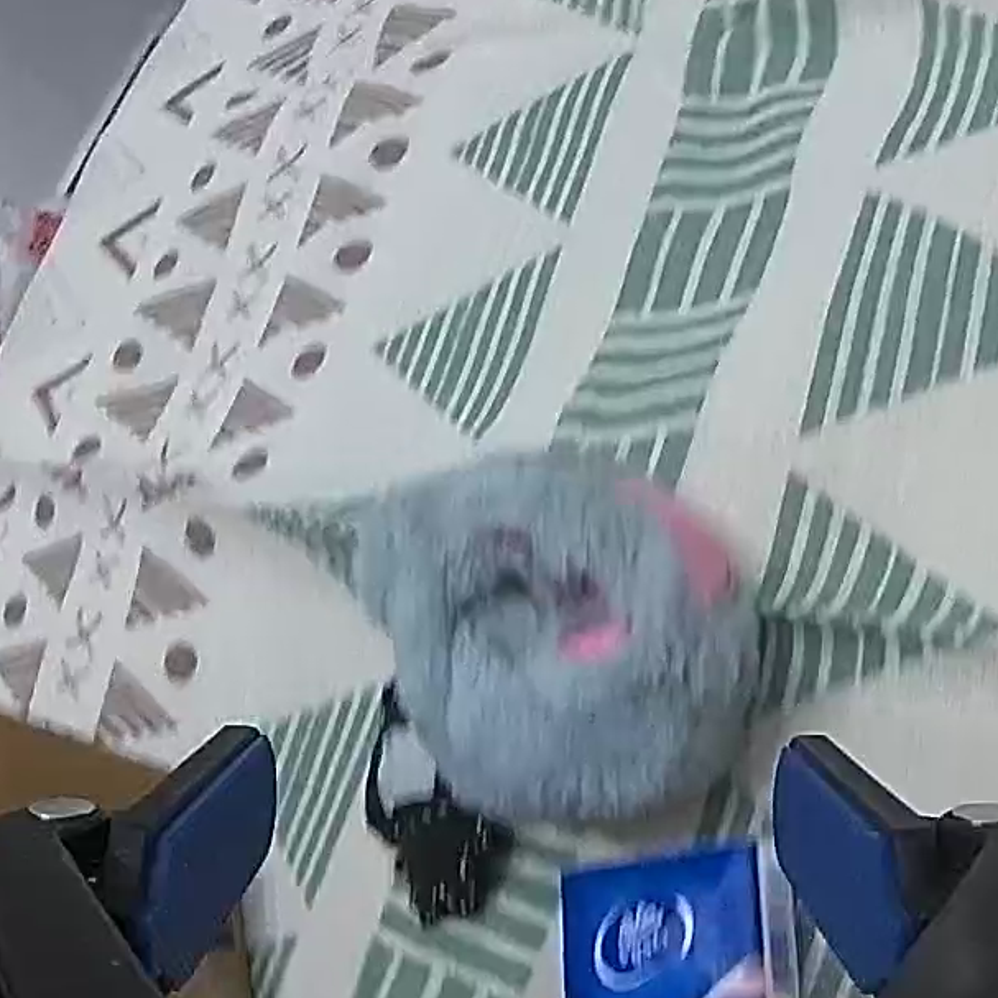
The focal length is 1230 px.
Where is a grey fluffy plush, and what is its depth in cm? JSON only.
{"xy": [487, 564], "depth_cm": 25.5}
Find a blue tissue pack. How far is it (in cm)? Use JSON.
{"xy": [679, 951], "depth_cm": 23.8}
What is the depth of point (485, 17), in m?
0.466
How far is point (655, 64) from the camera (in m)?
0.398
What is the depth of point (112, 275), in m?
0.560
